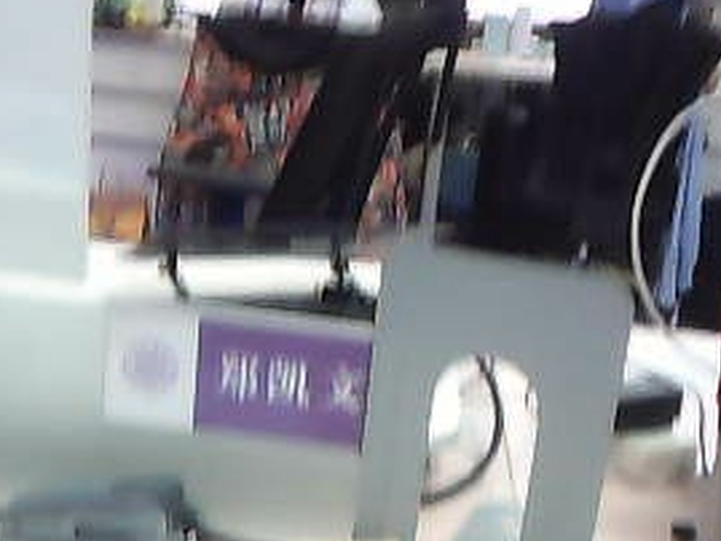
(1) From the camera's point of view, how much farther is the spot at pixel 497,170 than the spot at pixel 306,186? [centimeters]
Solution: approximately 242cm
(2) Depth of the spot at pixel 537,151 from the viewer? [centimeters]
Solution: approximately 399cm
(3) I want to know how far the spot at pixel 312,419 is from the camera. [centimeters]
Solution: approximately 78cm
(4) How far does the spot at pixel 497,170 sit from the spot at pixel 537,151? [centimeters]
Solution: approximately 21cm
